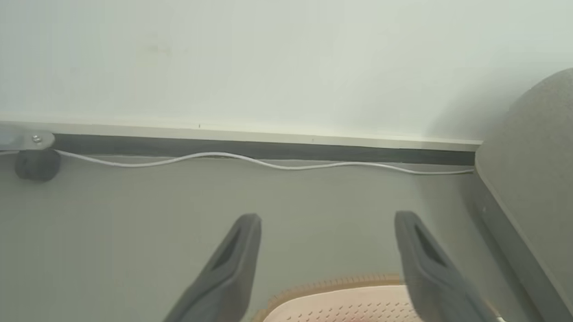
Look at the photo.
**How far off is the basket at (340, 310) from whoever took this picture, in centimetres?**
38.9 centimetres.

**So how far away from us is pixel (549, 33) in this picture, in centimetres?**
57.0 centimetres.

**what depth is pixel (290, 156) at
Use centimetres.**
72.5 centimetres.

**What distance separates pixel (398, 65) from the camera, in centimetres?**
60.4 centimetres.

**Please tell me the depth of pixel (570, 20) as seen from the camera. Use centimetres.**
55.1 centimetres.

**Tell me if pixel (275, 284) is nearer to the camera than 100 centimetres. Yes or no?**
Yes.

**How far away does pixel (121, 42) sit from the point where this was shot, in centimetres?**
54.6 centimetres.

